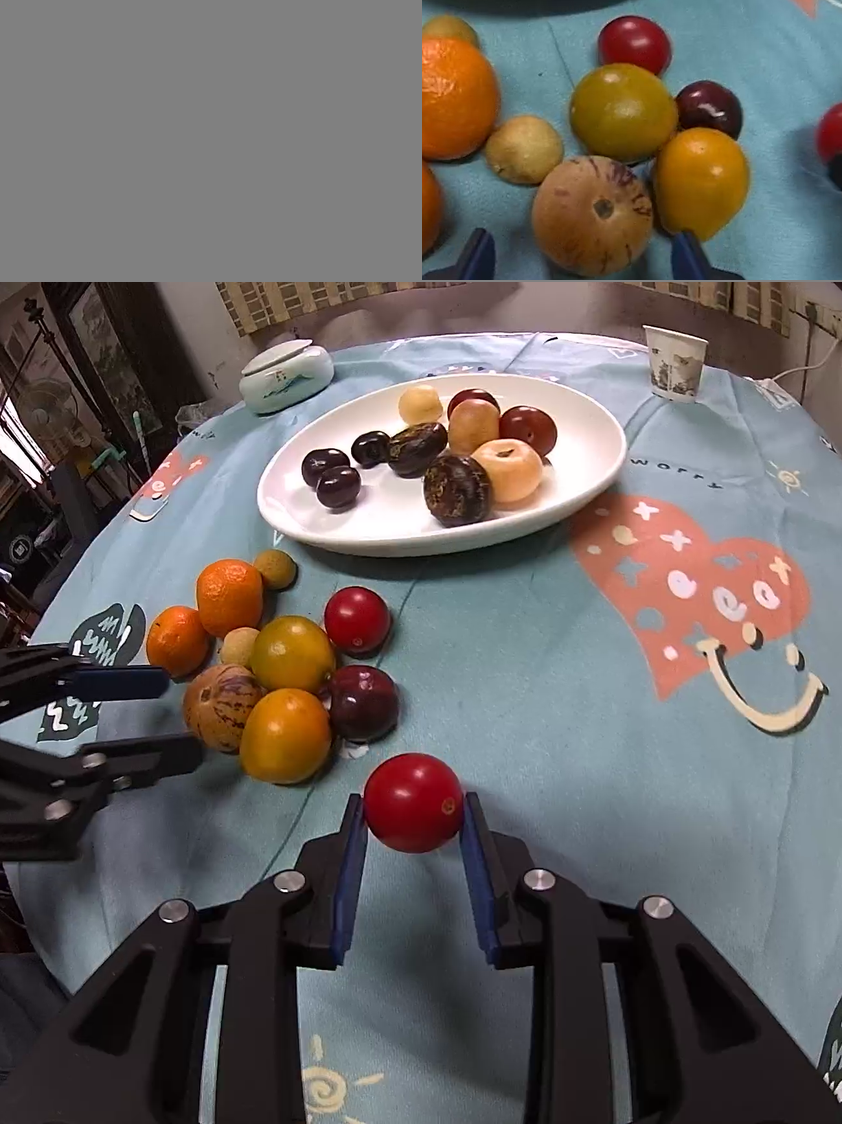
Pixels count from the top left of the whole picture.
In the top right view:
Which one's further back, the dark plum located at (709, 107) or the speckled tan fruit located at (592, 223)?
the dark plum
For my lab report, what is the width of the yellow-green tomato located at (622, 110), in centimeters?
3.8 cm
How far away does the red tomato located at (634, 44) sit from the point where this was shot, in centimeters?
16.0 cm
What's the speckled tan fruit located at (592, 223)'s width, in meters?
0.040 m
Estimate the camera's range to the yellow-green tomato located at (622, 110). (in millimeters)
138 mm
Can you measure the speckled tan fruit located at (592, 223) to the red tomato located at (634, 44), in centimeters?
7.8 cm
